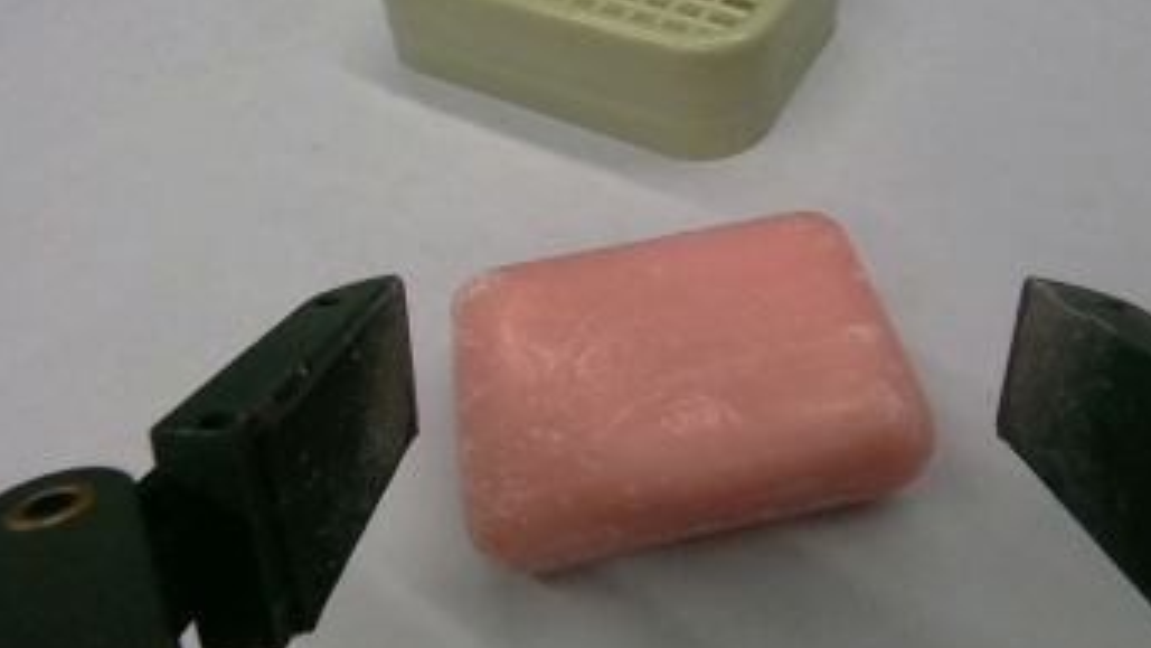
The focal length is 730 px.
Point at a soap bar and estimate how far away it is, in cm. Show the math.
Position in the image: (689, 397)
Edge pixels: (460, 433), (892, 337)
Apparent size = √((892 - 460)² + (433 - 337)²) = 443 px
Physical size ≈ 7.4 cm
Distance from the camera = focal length × physical size / apparent size = 730 × 7.4 / 443 = 12.2 cm
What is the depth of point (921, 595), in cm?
12.5
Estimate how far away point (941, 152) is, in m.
0.186
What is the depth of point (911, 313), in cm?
15.8
